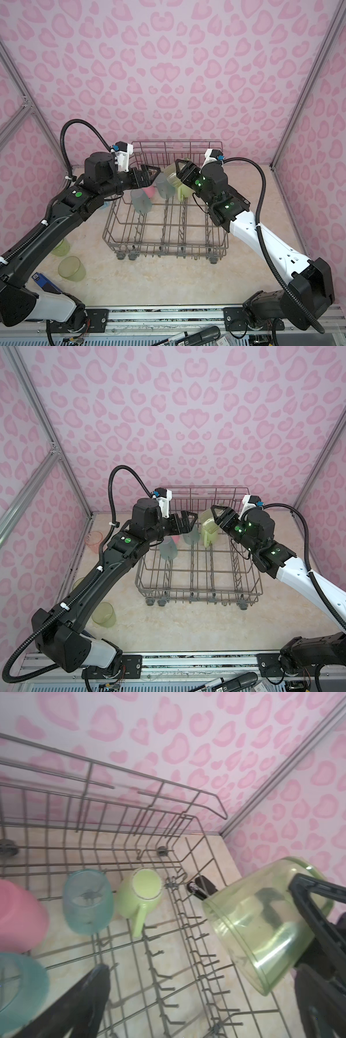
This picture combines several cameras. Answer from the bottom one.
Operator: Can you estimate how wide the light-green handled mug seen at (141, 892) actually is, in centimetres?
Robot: About 6.8 centimetres across.
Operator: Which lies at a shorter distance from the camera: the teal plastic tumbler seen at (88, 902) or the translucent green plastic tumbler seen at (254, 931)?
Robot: The translucent green plastic tumbler, by the look of it.
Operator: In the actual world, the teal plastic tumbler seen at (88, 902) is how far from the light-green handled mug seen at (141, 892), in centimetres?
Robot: Somewhere around 8.0 centimetres.
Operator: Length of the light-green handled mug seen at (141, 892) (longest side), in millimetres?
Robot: Roughly 97 millimetres.
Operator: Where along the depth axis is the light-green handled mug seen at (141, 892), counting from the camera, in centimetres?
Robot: Approximately 32.8 centimetres.
